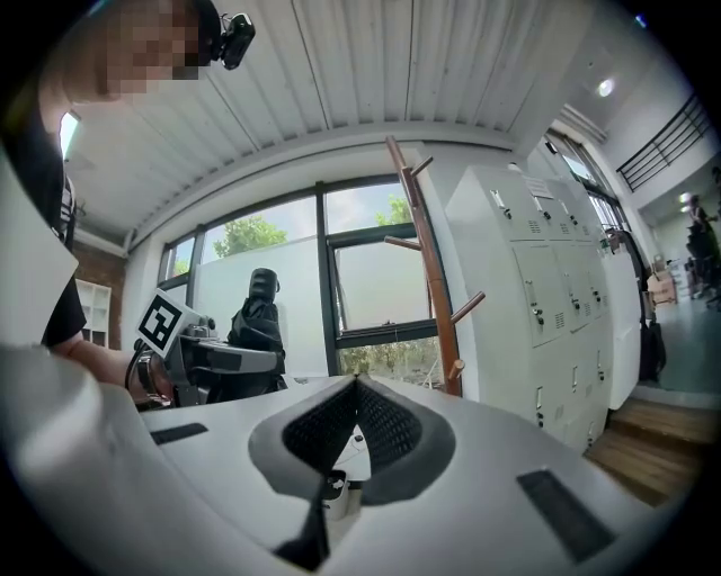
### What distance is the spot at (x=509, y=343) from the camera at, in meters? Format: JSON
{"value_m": 0.59}

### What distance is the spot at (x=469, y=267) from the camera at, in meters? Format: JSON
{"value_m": 0.89}

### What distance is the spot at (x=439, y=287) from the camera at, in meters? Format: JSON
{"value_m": 0.34}

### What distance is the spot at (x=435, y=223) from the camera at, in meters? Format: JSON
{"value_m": 1.23}

